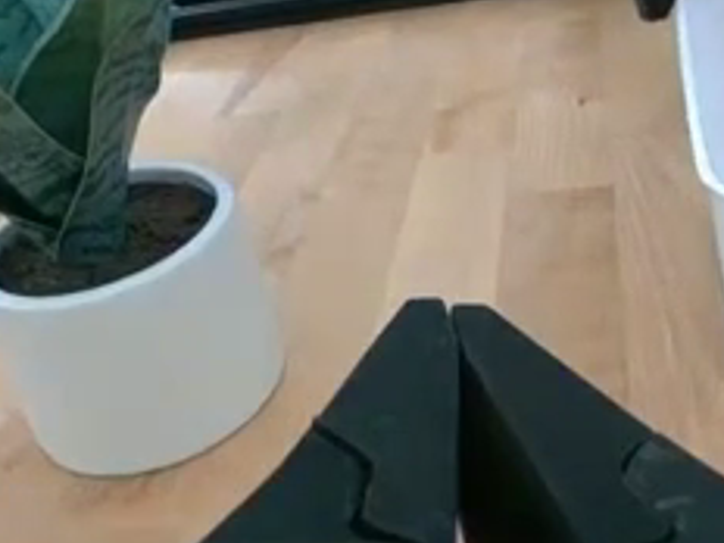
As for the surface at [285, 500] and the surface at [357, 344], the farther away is the surface at [357, 344].
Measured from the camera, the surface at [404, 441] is 7 cm away.
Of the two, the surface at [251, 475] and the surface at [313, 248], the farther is the surface at [313, 248].
